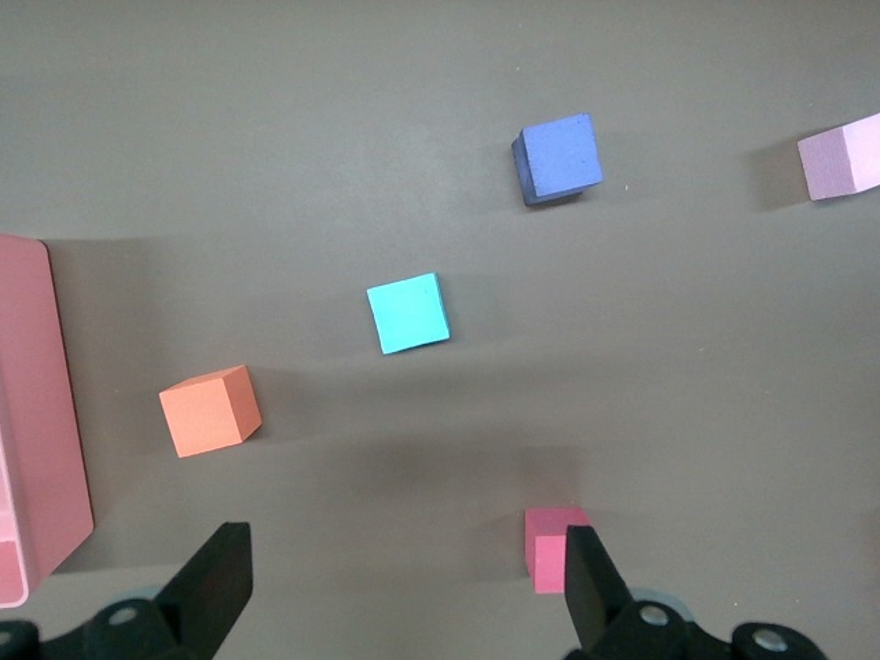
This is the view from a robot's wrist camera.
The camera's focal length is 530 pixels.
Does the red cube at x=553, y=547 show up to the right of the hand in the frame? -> yes
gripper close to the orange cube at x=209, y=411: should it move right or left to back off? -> right
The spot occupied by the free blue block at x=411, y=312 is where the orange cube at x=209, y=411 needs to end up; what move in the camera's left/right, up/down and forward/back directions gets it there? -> right: 18 cm; up: 9 cm; back: 0 cm
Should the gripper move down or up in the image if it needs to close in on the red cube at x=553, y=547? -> down
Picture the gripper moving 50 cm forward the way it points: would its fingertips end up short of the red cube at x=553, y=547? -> no
